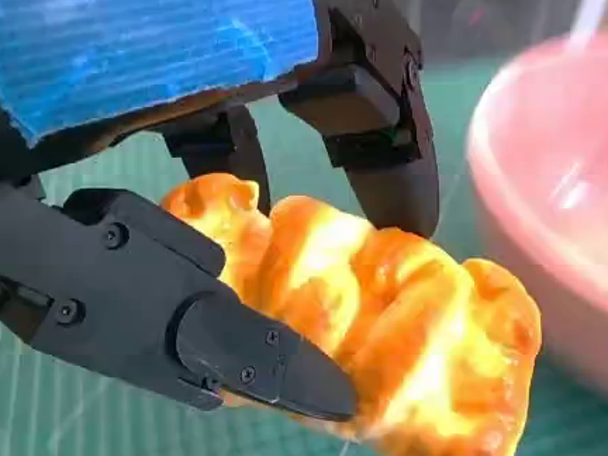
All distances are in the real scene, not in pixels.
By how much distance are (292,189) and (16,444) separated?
0.651 ft

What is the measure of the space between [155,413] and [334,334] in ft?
0.471

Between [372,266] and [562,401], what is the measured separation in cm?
15.8

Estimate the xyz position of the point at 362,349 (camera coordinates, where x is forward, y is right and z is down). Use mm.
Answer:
(136, 14, 30)

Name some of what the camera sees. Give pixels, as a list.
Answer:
- bread [376, 325]

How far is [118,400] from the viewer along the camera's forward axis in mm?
252

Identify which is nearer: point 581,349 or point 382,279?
point 382,279

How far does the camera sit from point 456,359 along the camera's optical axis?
5.37 inches

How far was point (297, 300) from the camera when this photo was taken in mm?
135

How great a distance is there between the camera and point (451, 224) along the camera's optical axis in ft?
1.077

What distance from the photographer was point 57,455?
0.771 feet

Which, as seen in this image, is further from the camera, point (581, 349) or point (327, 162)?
point (327, 162)

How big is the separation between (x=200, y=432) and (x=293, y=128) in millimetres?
228

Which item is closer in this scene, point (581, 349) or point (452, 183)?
point (581, 349)

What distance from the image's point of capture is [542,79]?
0.261m

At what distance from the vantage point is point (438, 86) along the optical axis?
0.439 meters

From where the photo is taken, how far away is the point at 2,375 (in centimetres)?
26.3

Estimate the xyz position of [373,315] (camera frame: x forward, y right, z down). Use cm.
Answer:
(14.0, 1.8, 2.2)
